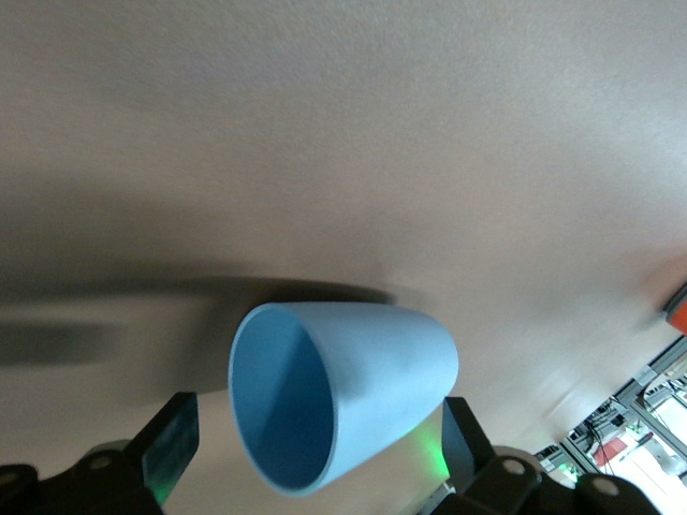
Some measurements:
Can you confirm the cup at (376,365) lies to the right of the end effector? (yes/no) Yes.
